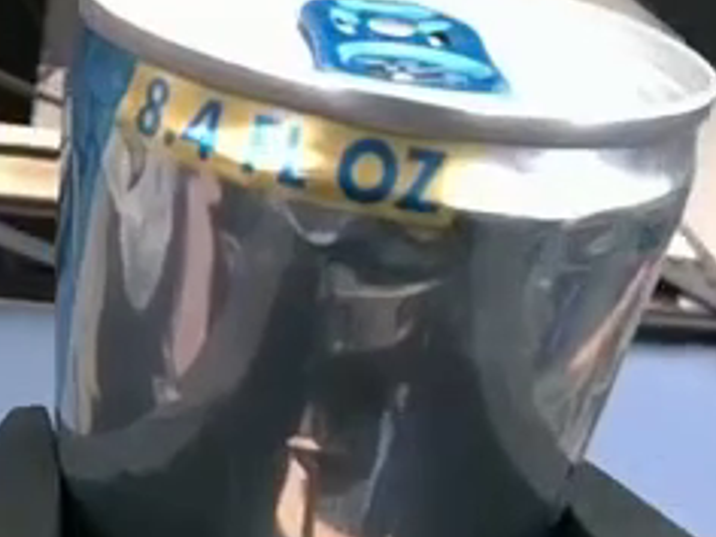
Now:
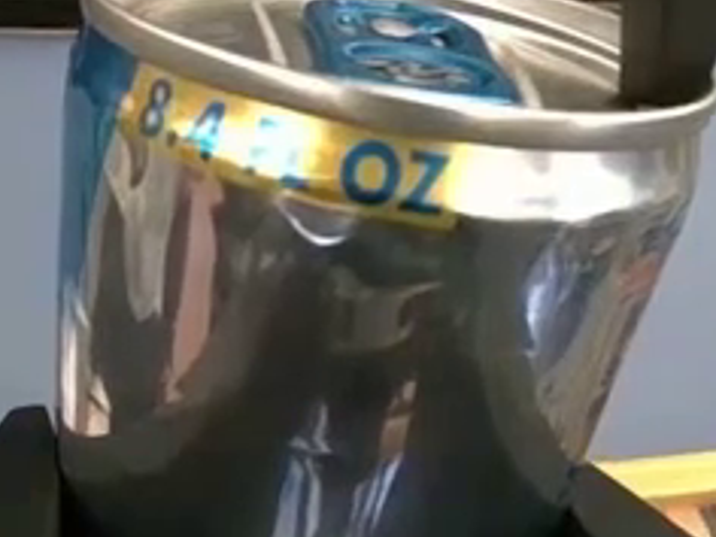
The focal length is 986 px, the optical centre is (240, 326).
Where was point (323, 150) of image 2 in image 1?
moved
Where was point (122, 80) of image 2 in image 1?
moved
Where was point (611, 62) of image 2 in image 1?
moved
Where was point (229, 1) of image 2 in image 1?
moved
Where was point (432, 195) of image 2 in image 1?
moved
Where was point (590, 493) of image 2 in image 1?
on the gripper
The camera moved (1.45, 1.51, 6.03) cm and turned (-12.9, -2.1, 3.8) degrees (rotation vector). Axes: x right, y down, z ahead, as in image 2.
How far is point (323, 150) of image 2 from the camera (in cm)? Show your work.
In image 1: it moved, so can't triangulate
Estimated depth ≈ 6.8 cm
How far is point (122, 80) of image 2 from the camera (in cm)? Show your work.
In image 1: it moved, so can't triangulate
Estimated depth ≈ 7.4 cm
